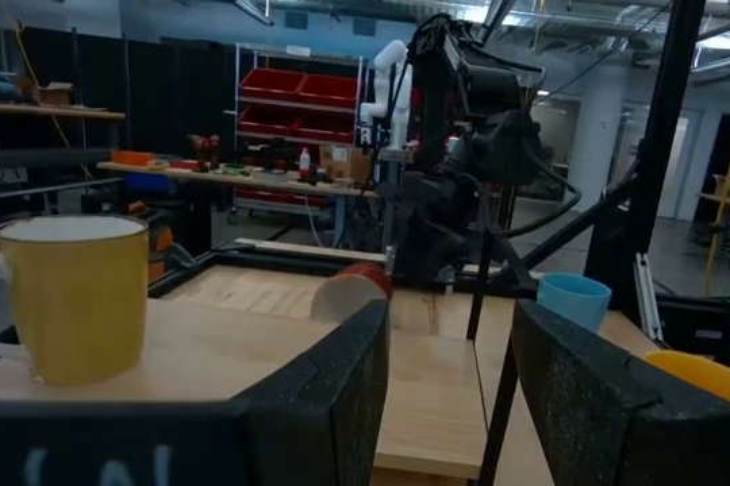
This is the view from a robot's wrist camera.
Q1. Tell the distance of the fingers tips to the yellow mug at column 69, row 262.
A1. 31.9cm.

